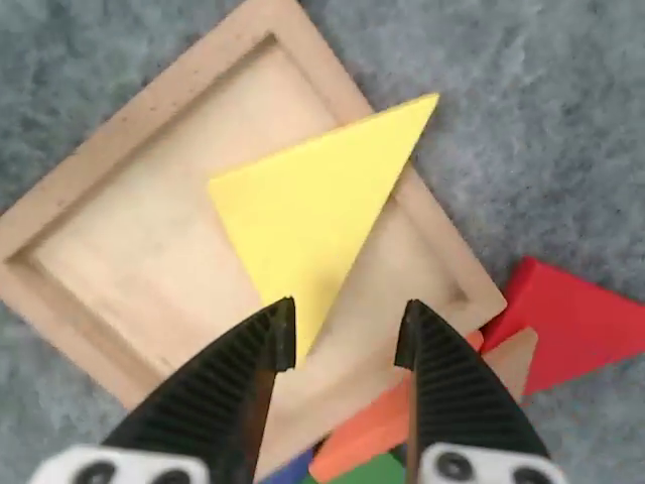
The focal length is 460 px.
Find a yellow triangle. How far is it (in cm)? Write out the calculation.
Position in the image: (313, 202)
Edges: (243, 165), (370, 231)
Span in the image = √((370 − 243)² + (231 − 165)²) = 143 px
True span ≈ 4.2 cm
Distance = focal length × true span ÷ span in the image = 460 × 4.2 ÷ 143 = 13.5 cm
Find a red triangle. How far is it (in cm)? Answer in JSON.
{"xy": [574, 318], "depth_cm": 15.7}
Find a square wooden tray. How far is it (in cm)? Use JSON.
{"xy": [121, 150], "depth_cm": 13.3}
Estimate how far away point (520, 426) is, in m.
0.083
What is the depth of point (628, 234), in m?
0.159
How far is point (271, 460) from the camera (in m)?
0.171
